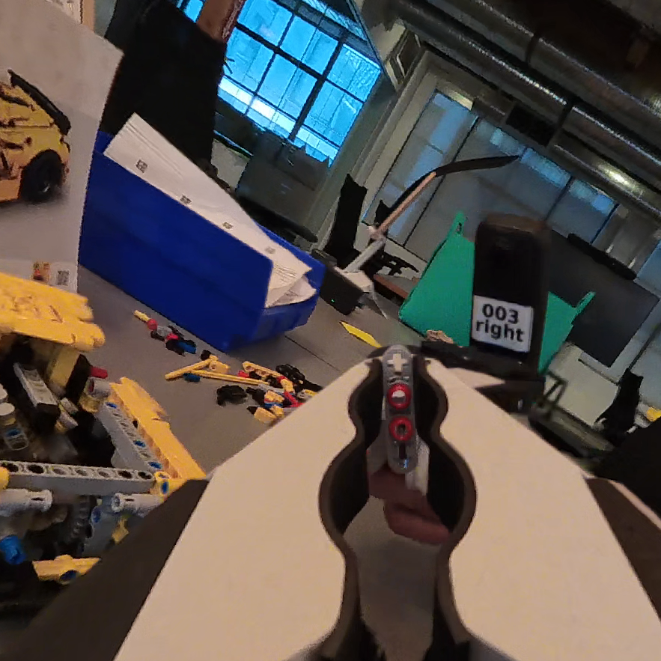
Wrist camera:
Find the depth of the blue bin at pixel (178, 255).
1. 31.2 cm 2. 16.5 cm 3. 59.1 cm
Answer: 3.
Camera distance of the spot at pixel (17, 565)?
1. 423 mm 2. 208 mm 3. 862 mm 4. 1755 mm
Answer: 2.
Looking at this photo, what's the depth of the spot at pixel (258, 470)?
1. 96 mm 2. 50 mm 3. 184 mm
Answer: 1.
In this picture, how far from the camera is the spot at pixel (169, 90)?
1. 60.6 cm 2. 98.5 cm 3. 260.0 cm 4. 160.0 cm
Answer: 4.
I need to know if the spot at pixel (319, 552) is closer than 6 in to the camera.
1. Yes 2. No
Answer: 1.
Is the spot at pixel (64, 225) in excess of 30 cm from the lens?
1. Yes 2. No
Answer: 1.
